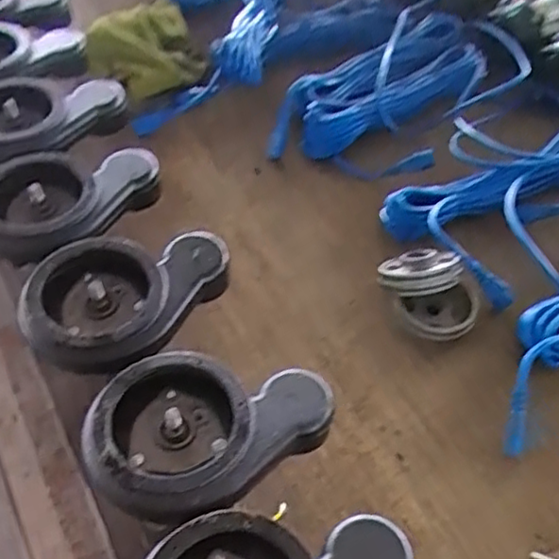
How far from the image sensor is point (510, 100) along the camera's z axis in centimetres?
104.9

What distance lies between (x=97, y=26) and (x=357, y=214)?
1.653 feet

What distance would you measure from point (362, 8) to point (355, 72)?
25.3cm

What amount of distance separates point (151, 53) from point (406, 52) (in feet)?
1.379

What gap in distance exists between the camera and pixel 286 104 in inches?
37.22

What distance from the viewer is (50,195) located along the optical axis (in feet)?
1.999

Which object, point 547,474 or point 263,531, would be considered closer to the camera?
point 263,531

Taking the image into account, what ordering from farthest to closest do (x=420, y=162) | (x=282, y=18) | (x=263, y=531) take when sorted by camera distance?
(x=282, y=18) > (x=420, y=162) > (x=263, y=531)

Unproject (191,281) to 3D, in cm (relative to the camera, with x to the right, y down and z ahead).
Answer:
(-7.3, 0.2, 53.7)

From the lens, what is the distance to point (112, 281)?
0.559 meters

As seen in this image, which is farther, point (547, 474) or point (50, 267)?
point (547, 474)

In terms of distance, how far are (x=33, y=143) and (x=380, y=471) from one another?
0.463m

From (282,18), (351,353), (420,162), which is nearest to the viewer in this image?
(351,353)

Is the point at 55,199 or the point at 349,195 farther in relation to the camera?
the point at 349,195

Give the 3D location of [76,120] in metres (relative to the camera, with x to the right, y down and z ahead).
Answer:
(-0.211, -0.166, 0.680)

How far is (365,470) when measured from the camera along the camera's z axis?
2.045 ft

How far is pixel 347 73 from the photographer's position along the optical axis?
0.999 m

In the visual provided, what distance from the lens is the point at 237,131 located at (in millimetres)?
975

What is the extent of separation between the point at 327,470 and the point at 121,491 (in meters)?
0.259

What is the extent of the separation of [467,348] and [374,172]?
0.312 m

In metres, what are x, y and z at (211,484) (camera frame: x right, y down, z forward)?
(-0.044, 0.133, 0.419)

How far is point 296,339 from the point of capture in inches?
27.95

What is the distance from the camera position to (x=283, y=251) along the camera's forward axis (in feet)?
2.690
